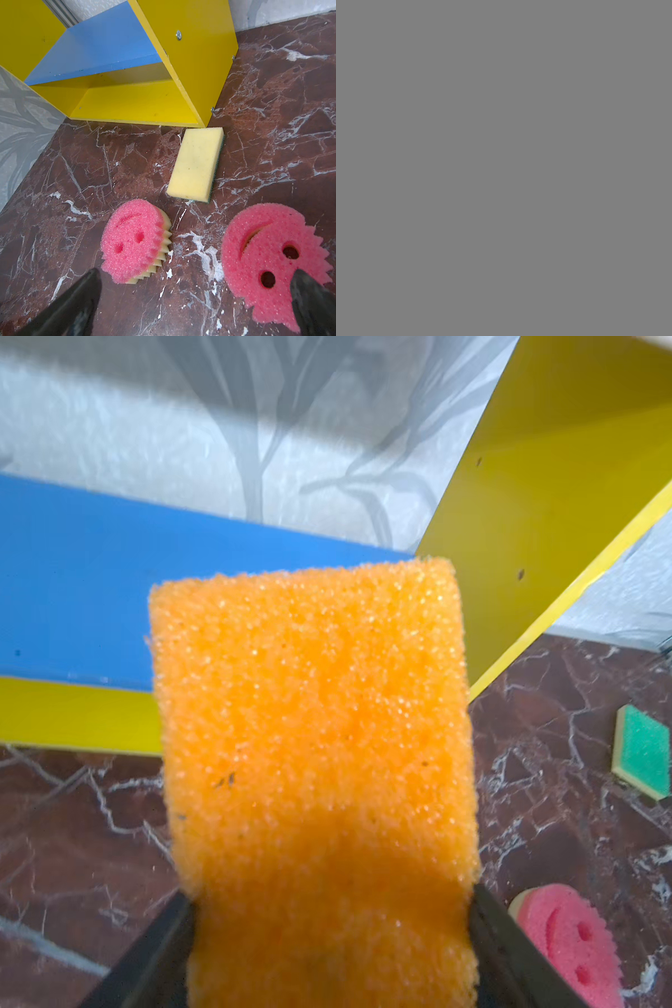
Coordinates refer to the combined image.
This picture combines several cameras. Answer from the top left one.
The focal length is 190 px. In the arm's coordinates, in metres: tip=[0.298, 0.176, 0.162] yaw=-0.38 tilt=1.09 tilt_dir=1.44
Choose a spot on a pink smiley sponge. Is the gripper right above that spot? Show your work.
Pink smiley sponge: pixel (132, 241)
Where the gripper would land: (243, 286)
Offset right in the image ≈ -0.145 m
Offset up in the image ≈ 0.053 m
Image right, in the arm's axes = (cos(yaw), sin(yaw)) = (cos(-0.38), sin(-0.38)) = (0.929, -0.371)
Image up, in the arm's axes = (-sin(yaw), cos(yaw)) = (0.371, 0.929)
Move = offset right × image right + offset up × image up = -0.145 × (0.929, -0.371) + 0.053 × (0.371, 0.929) = (-0.115, 0.103) m
Target = tip + move = (0.298, 0.176) + (-0.115, 0.103) = (0.183, 0.279) m
Length of the move = √((-0.115)² + 0.103²) = 0.154 m
Lined up (within 0.02 m)? 0.154 ≥ 0.02, so no
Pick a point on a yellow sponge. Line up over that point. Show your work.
Yellow sponge: pixel (196, 166)
Where the gripper would land: (243, 286)
Offset right in the image ≈ -0.054 m
Offset up in the image ≈ 0.153 m
Image right, in the arm's axes = (cos(yaw), sin(yaw)) = (cos(-0.38), sin(-0.38)) = (0.929, -0.371)
Image up, in the arm's axes = (-sin(yaw), cos(yaw)) = (0.371, 0.929)
Move = offset right × image right + offset up × image up = -0.054 × (0.929, -0.371) + 0.153 × (0.371, 0.929) = (0.007, 0.162) m
Target = tip + move = (0.298, 0.176) + (0.007, 0.162) = (0.305, 0.338) m
Length of the move = √(0.007² + 0.162²) = 0.162 m
Lined up already (within 0.02 m)? 0.162 ≥ 0.02, so no
